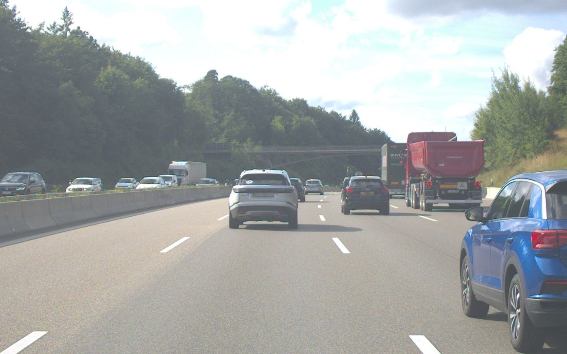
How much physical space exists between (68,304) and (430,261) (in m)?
8.64

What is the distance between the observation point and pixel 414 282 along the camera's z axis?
56.7ft

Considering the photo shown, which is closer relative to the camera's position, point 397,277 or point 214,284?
point 214,284

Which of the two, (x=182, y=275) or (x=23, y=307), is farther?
(x=182, y=275)

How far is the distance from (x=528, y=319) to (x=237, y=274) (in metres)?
8.88

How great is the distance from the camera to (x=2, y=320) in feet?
42.1

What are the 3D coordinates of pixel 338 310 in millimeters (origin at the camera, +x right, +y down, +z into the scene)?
(618, 1493, 13908)

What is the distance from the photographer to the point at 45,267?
19760mm

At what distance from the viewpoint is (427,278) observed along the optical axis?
1802cm

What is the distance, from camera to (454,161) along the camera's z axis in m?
51.2

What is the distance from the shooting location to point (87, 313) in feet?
44.1

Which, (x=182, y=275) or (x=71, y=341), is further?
(x=182, y=275)

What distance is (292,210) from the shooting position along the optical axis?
106 ft

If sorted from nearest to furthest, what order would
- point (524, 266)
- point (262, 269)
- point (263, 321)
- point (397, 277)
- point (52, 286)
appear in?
point (524, 266) < point (263, 321) < point (52, 286) < point (397, 277) < point (262, 269)

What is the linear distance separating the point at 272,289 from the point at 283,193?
627 inches

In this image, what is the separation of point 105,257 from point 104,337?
35.1 ft

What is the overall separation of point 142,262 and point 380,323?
9.05m

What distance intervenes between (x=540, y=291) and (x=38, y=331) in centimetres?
497

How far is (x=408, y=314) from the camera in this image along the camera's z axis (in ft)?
44.3

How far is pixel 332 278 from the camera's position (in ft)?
59.2

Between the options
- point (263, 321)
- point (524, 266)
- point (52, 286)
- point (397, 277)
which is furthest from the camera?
point (397, 277)

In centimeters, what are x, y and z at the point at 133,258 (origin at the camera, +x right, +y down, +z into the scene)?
(-266, 144, 2204)

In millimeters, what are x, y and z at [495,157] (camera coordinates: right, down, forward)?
(8677, -792, 50856)
